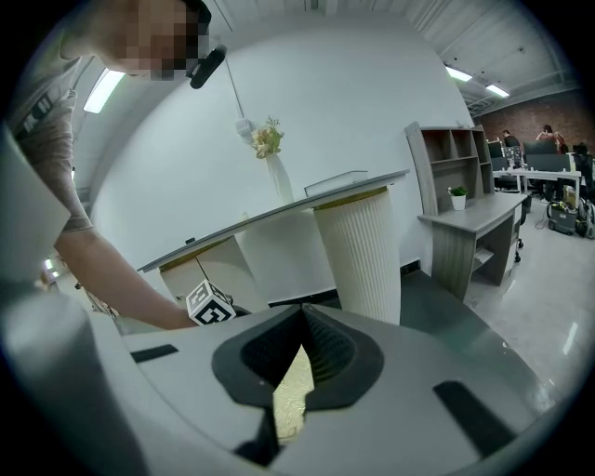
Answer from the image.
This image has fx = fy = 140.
From the viewpoint of this photo, the spot at pixel (280, 297) is 103.8 centimetres away.
The range from the camera to the spot at pixel (376, 243) is 40.9 centimetres.
The 3D distance between the spot at pixel (252, 173) and the spot at pixel (287, 281) comes to 77.2 centimetres.
Measured from the camera, the spot at pixel (286, 291) is 102.4 centimetres away.
The distance between the camera and the spot at pixel (289, 108) comes out to 69.9 centimetres.
